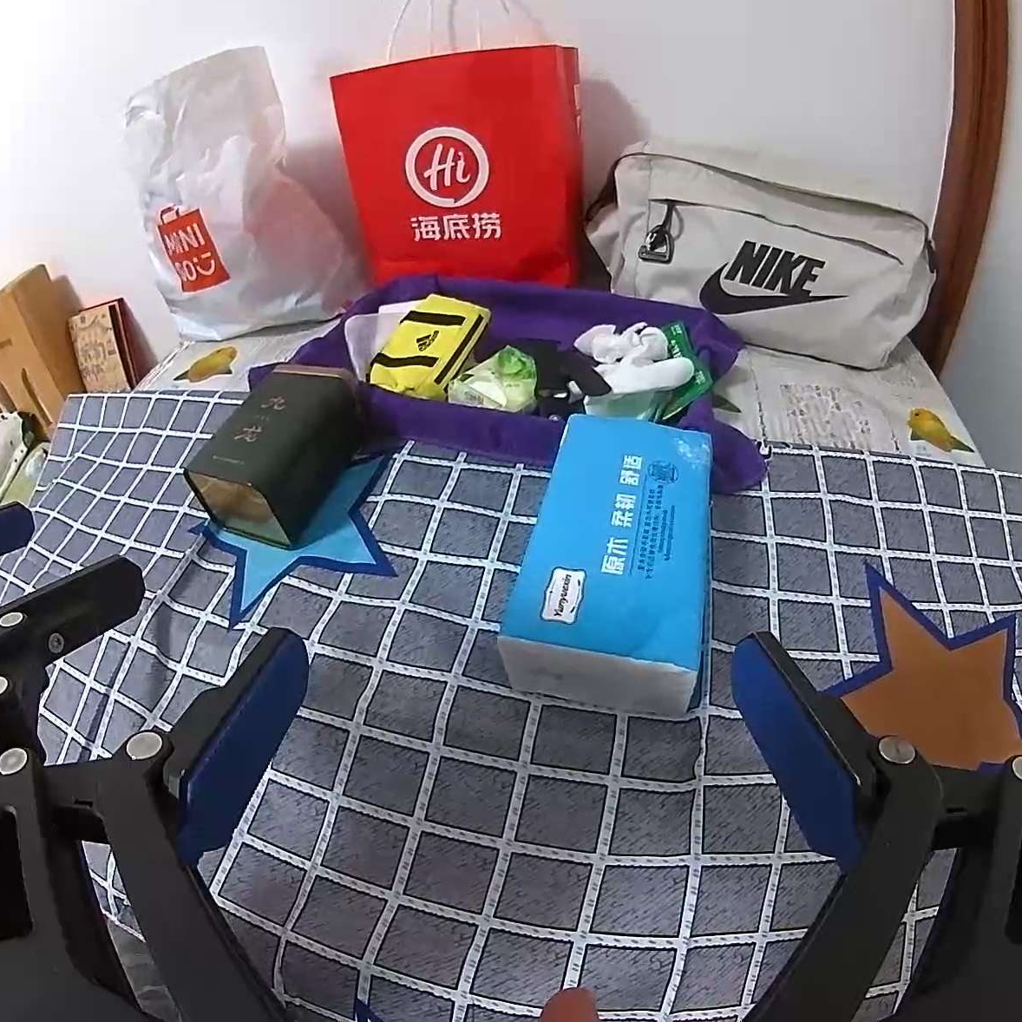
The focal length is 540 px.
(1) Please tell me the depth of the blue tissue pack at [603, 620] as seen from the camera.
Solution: Roughly 22.0 cm
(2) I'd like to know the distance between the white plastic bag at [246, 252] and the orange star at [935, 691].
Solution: Roughly 66.7 cm
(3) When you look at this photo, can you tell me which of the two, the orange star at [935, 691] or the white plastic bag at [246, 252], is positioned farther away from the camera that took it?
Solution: The white plastic bag
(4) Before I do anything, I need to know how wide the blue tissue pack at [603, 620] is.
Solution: Roughly 8.7 cm
